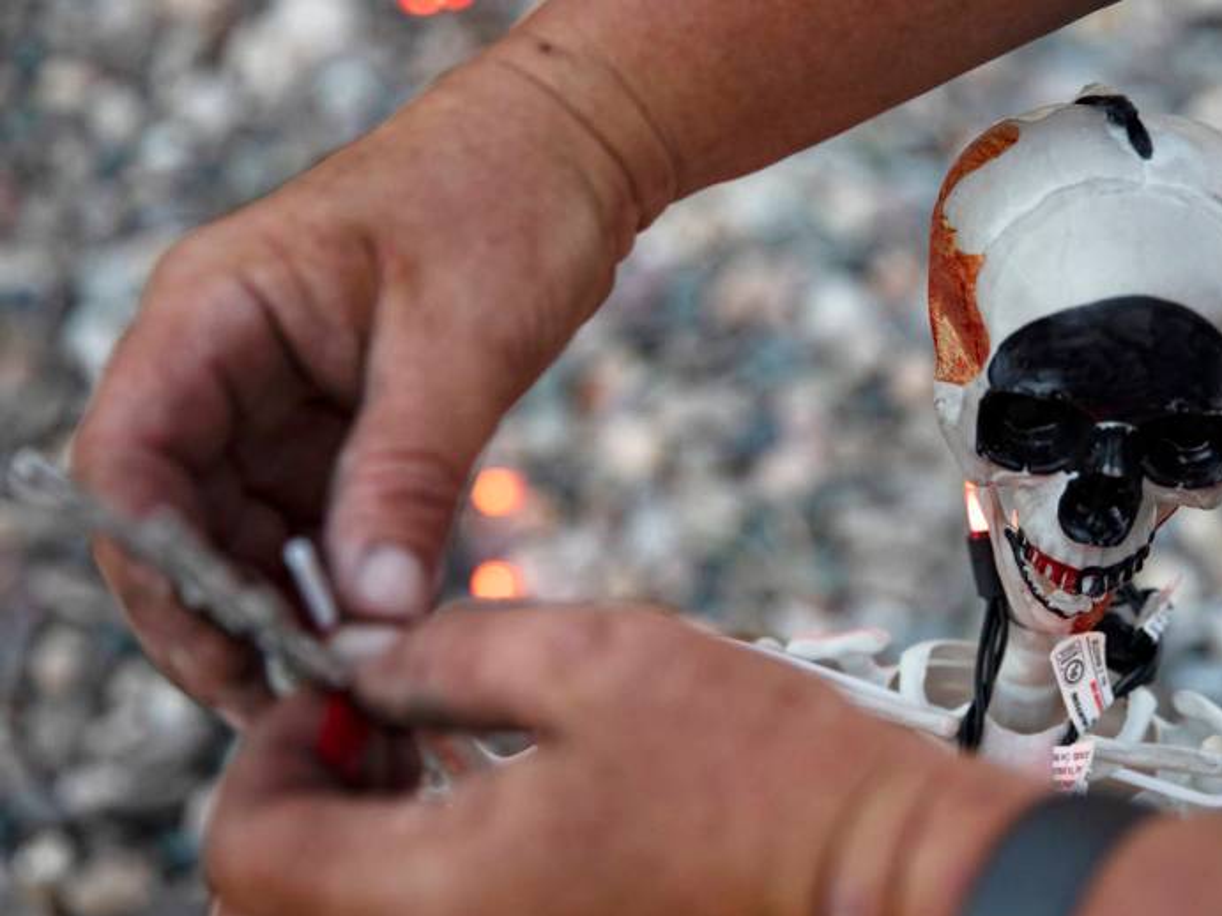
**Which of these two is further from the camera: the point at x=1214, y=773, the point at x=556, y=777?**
the point at x=1214, y=773

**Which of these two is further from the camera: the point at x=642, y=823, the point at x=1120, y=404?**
the point at x=1120, y=404

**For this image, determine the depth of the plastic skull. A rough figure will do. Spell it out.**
fifty-three centimetres

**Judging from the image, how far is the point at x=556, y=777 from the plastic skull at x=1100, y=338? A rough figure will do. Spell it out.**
seventeen centimetres

